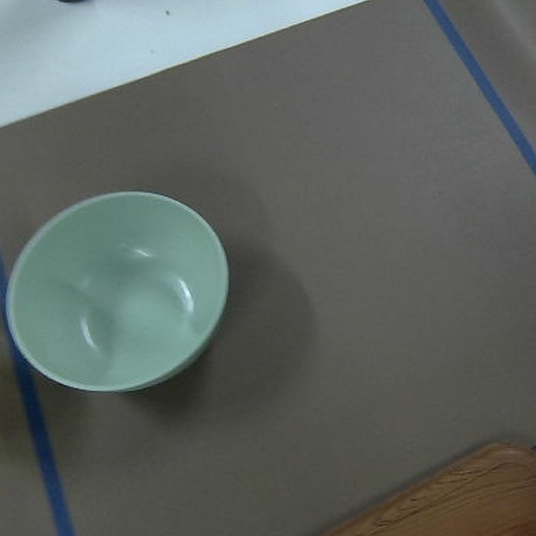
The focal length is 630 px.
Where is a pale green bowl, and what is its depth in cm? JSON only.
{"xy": [118, 289], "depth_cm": 44.3}
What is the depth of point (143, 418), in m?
0.426
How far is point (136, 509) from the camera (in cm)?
40.7
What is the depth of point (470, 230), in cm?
47.3
